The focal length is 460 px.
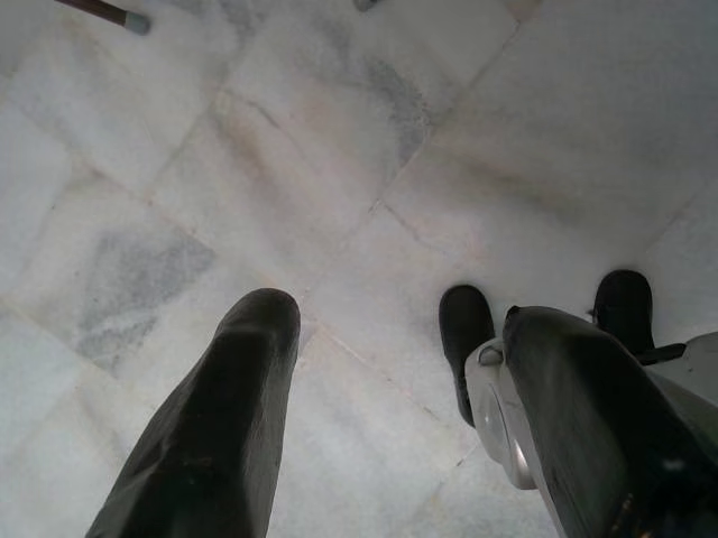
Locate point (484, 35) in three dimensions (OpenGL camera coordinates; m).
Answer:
(0.164, 0.316, -0.615)

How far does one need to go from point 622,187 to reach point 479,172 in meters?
0.19

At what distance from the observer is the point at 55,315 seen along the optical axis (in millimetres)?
701

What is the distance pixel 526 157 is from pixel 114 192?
599 millimetres

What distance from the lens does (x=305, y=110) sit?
646mm

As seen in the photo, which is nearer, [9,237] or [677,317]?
[677,317]

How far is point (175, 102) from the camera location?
664 millimetres

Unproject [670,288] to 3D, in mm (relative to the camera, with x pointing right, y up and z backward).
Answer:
(412, -28, -606)

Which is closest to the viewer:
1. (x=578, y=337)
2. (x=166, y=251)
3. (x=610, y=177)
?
(x=578, y=337)

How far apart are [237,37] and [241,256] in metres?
0.31

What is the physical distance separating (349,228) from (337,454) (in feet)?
1.08

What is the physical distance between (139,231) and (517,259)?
55.1cm

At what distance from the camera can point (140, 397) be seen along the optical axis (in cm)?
69.4

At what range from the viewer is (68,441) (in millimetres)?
709

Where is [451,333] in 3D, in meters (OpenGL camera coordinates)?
(0.117, -0.087, -0.603)

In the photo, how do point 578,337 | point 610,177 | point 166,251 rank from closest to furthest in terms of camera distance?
point 578,337 → point 610,177 → point 166,251

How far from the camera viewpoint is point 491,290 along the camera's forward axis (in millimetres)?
630

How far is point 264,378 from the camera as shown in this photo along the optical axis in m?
0.07

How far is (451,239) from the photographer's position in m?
0.63

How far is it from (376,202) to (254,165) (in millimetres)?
185

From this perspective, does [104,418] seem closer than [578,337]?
No

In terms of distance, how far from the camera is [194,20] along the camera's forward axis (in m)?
0.65

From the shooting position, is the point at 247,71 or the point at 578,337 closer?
the point at 578,337
